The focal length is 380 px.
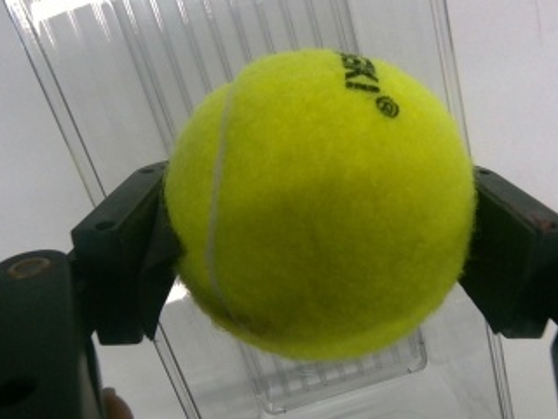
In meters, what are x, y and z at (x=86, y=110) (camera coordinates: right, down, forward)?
(-0.082, -0.042, 0.164)

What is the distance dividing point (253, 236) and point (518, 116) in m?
0.168

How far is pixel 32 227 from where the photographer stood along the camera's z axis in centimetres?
17.6

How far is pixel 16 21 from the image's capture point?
0.156 m

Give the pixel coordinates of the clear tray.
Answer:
(142, 70)

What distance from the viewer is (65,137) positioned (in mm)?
167

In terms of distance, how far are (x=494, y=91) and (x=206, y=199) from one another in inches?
6.36

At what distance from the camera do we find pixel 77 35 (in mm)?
157

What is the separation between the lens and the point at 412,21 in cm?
16.1

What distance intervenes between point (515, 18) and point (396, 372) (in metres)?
0.183

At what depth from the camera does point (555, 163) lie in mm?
179

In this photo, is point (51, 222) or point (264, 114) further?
point (51, 222)

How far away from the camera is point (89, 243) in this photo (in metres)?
0.069

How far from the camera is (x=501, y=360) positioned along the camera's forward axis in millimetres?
205

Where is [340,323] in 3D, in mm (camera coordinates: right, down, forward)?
(11, 20, 66)

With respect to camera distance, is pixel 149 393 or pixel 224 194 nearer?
pixel 224 194

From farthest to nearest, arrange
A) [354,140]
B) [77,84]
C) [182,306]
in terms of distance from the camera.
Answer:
1. [182,306]
2. [77,84]
3. [354,140]
